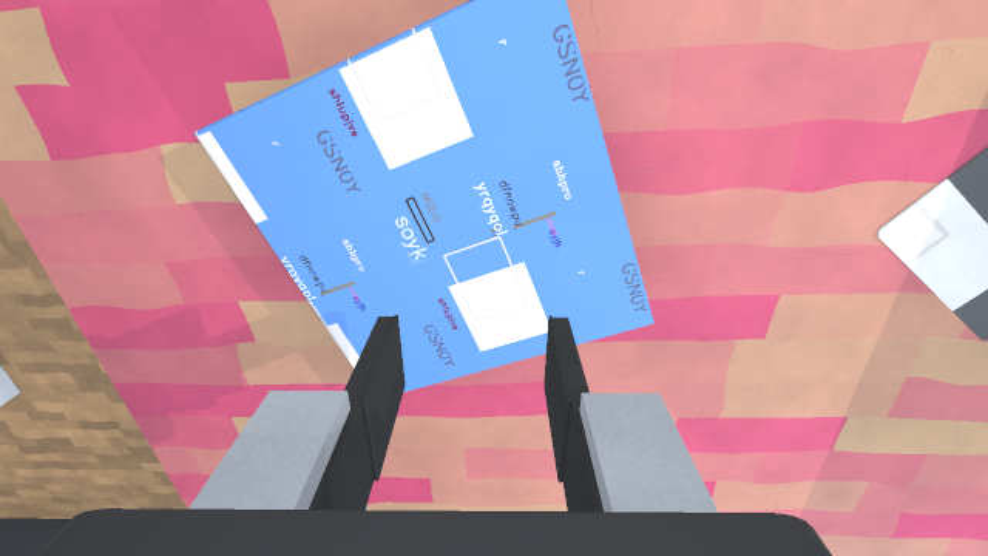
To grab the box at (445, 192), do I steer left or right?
Confirmed: left.
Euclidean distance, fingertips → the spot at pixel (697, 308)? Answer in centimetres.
Looks like 13 centimetres.
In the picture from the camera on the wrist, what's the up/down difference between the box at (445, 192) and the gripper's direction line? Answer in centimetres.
Moving 3 centimetres up aligns it.
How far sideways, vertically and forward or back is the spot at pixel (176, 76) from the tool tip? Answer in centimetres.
To get to the spot at pixel (176, 76): 11 centimetres left, 6 centimetres up and 9 centimetres forward.
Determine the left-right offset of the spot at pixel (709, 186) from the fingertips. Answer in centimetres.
9 centimetres right to line up with the spot at pixel (709, 186).
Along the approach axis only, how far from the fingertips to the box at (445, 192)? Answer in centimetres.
6 centimetres from the fingertips.
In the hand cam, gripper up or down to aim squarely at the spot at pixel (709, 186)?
Needs to go up.
